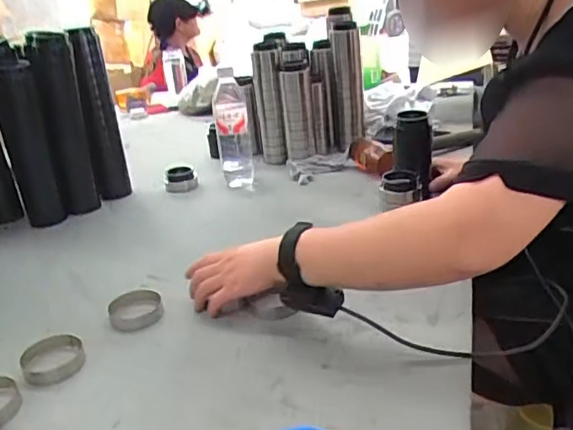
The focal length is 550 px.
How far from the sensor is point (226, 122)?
1.043 meters

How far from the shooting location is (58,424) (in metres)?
0.535

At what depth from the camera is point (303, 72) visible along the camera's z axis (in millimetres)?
1089

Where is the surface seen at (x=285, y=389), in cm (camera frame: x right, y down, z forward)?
(-0.1, 17.9, 56.7)

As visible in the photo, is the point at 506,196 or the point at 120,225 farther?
the point at 120,225

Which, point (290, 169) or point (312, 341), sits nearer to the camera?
point (312, 341)

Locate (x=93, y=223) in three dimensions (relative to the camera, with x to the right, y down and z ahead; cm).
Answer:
(-34.5, 1.6, 98.7)

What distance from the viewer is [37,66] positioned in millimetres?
927

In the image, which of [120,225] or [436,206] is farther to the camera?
[120,225]

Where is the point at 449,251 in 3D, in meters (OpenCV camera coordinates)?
(0.154, 0.035, 0.521)

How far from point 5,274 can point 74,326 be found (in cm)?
25.4

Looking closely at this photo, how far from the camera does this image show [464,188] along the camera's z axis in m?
0.514

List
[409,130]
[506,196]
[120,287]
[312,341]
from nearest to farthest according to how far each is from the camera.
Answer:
1. [506,196]
2. [312,341]
3. [120,287]
4. [409,130]

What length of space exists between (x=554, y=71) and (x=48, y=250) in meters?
0.758

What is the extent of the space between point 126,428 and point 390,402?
253 mm

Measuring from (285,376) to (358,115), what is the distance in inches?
28.37

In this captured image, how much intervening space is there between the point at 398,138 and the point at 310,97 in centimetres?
26.2

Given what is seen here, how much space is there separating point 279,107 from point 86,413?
29.15 inches

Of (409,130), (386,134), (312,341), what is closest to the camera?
(312,341)

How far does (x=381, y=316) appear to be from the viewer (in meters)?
0.669

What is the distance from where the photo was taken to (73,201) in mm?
1040

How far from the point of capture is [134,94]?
6.265ft

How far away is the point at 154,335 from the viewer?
0.668m
